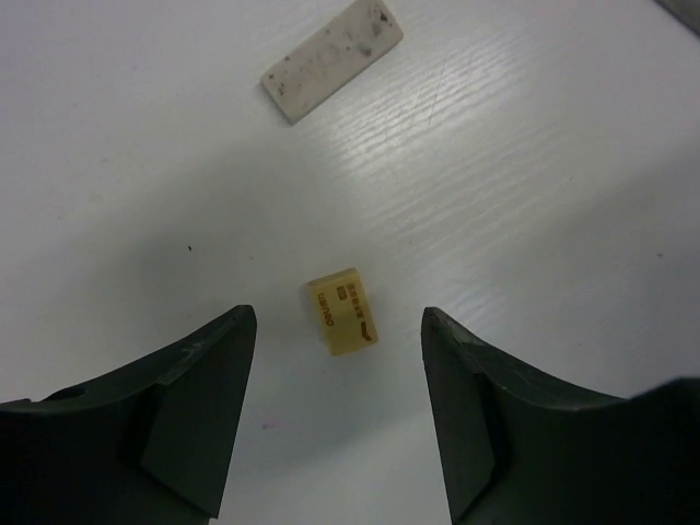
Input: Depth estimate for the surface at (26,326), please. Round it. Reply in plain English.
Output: Approximately 7 inches.
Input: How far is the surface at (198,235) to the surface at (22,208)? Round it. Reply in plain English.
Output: Roughly 3 inches in a straight line.
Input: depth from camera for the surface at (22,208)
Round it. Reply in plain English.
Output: Close to 7 inches.
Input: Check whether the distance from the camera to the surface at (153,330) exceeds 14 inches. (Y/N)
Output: N
